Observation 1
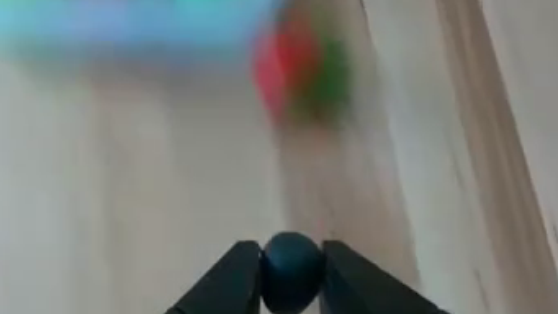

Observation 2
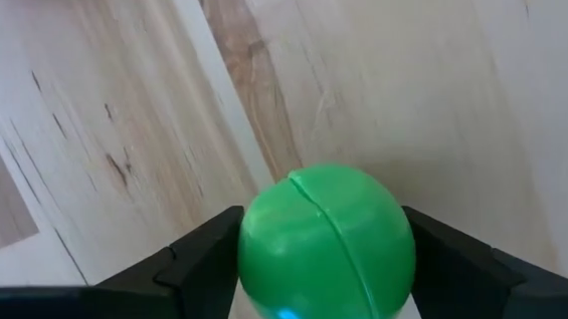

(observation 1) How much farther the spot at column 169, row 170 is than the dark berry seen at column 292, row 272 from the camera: 11.2 centimetres.
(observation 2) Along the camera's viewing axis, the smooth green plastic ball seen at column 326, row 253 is 7.9 centimetres out.
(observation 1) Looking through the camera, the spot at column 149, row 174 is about 20.6 centimetres away.
